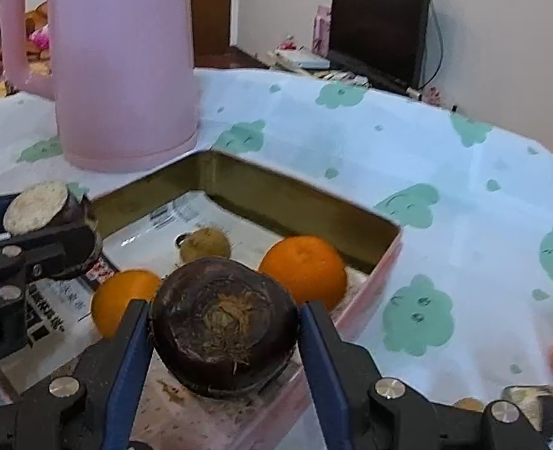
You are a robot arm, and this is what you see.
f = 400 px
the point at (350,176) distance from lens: 14 inches
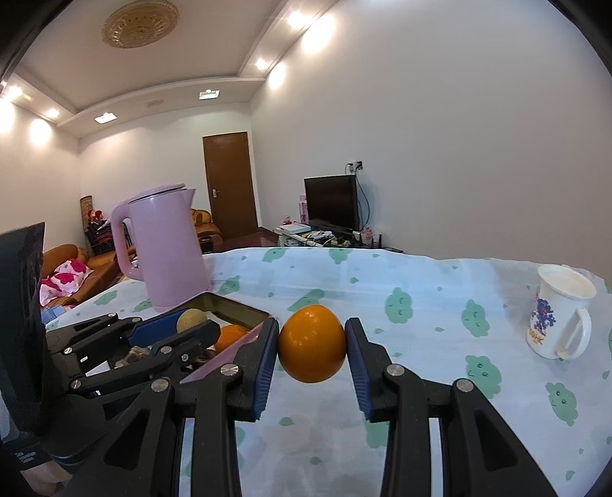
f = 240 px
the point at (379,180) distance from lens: 64 inches
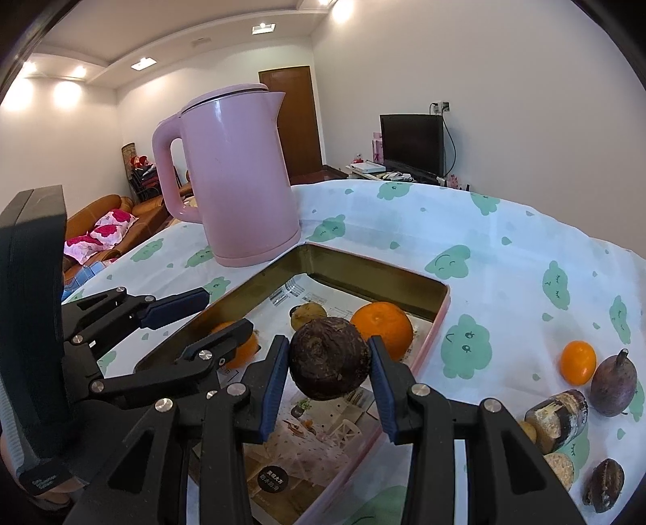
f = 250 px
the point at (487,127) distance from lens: 40 inches
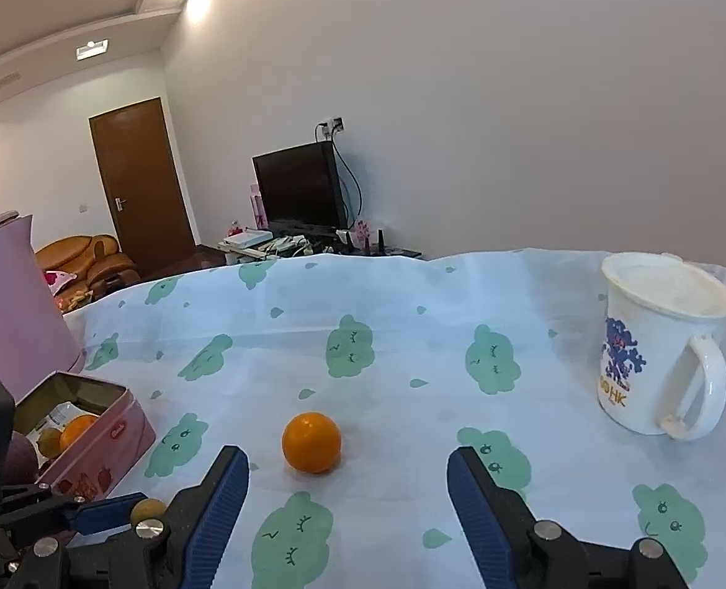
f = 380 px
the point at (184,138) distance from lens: 137 inches
